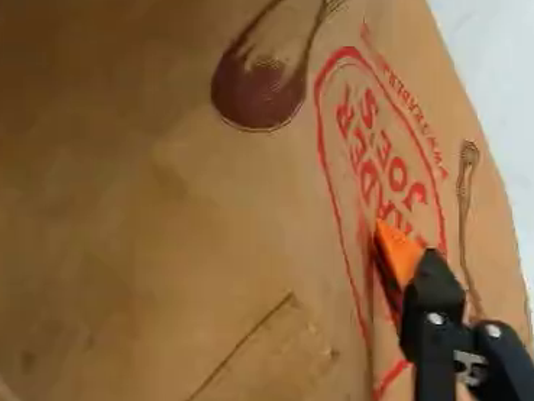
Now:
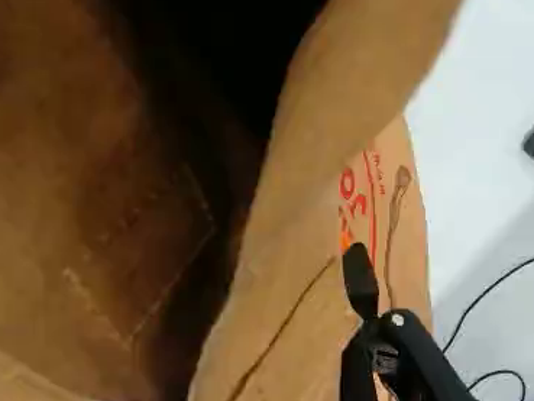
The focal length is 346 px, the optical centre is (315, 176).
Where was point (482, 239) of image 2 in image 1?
out of view
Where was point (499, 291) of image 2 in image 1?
out of view
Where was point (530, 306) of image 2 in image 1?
out of view
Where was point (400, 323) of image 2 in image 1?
on the gripper
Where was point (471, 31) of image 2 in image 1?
out of view
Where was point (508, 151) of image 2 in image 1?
out of view
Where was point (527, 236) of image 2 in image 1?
out of view
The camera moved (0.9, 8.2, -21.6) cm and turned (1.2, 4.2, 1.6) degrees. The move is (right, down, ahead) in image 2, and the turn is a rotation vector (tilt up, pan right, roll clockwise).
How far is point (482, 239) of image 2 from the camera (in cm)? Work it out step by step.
In image 1: out of view, so can't triangulate
Depth by eye ≈ 65.5 cm
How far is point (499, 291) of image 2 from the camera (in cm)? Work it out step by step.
In image 1: out of view, so can't triangulate
Depth by eye ≈ 70.2 cm
